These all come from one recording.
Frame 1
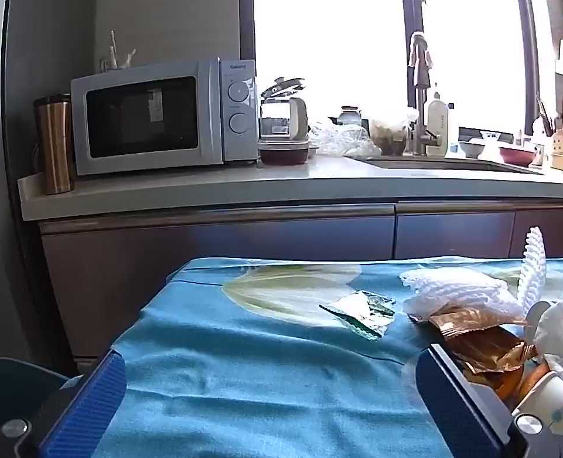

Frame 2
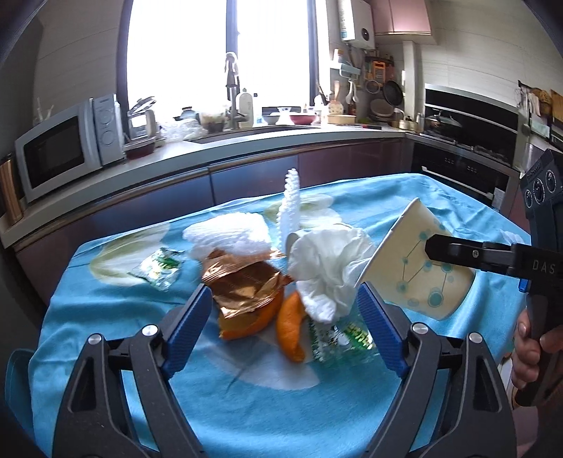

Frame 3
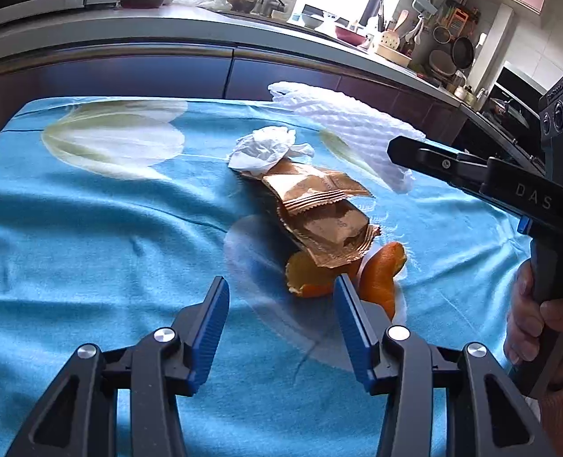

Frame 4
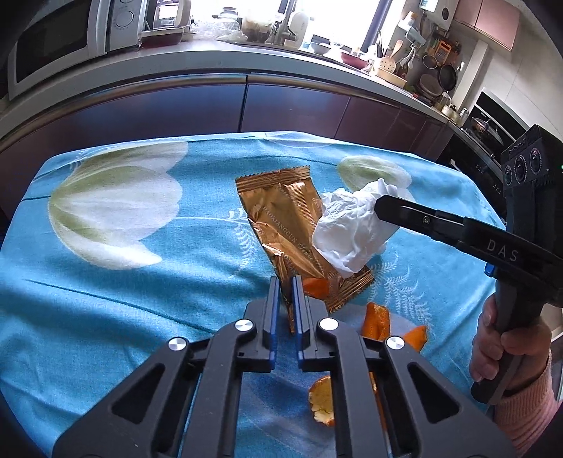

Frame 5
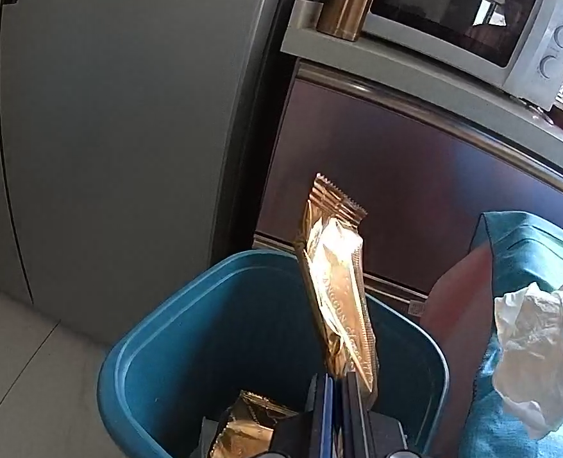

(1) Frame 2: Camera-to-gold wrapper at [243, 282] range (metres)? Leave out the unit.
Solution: 0.209
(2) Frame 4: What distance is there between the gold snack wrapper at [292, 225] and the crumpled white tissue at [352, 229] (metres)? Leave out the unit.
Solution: 0.038
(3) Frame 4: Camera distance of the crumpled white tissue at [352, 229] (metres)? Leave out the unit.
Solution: 0.133
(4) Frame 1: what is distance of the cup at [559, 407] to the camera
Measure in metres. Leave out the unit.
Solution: 0.136
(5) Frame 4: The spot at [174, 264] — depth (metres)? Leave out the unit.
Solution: 0.128
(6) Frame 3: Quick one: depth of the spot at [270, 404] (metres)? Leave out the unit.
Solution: 0.121
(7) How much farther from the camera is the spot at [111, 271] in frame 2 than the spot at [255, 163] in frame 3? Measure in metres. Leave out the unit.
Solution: 0.039
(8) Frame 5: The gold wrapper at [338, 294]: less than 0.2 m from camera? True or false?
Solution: true
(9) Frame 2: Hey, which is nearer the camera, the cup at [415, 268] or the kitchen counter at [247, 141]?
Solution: cup
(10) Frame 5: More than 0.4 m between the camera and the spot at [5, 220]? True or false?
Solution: true
